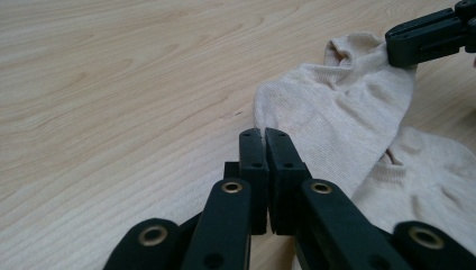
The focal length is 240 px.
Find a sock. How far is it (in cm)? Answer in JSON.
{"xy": [336, 104], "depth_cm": 16.8}
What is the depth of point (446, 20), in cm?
16.0
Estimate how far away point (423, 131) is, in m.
0.199
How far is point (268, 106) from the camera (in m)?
0.155
